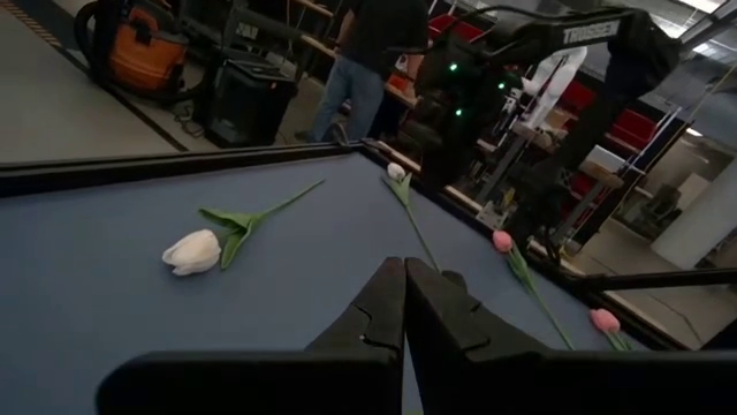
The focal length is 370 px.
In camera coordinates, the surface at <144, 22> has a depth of 2.288 metres.
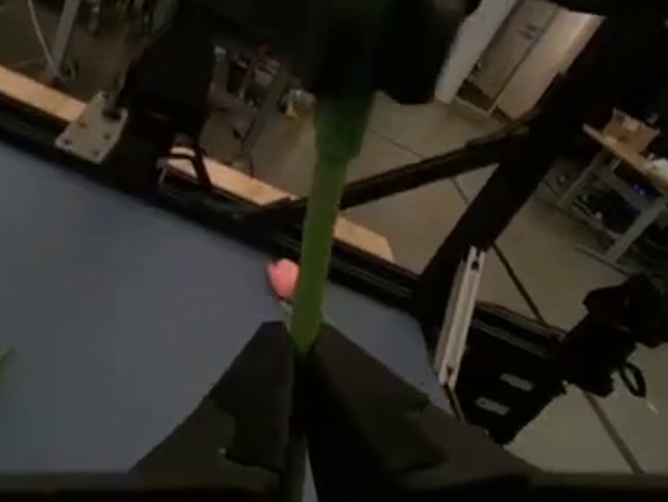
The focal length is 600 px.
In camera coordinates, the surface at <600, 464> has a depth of 2.302 metres.
